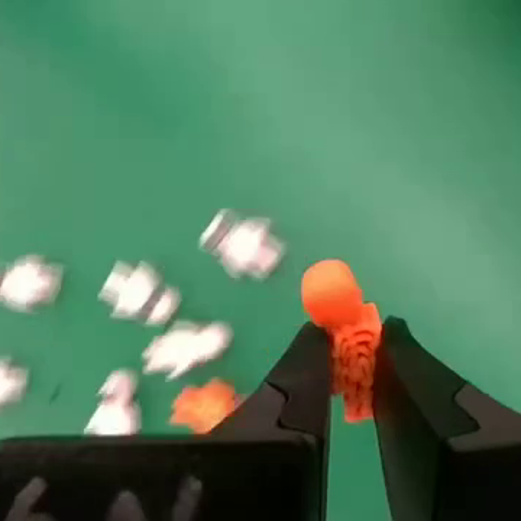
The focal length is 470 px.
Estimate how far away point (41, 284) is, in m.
0.238
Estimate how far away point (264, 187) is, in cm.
22.9
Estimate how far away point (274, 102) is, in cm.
23.6
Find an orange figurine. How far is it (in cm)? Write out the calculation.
Position in the image: (340, 313)
Edge pixels: (324, 261), (371, 397)
Apparent size = sqrt((371 - 324)^2 + (397 - 261)^2) = 144 px
Real size: about 3.0 cm
Depth = focal length * real size / apparent size = 470 * 3.0 / 144 = 9.8 cm
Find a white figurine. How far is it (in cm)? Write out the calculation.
Position in the image: (193, 345)
Edge pixels: (146, 365), (226, 325)
Apparent size = sqrt((226 - 146)^2 + (365 - 325)^2) = 89 px
Real size: about 4.4 cm
Depth = focal length * real size / apparent size = 470 * 4.4 / 89 = 23.2 cm
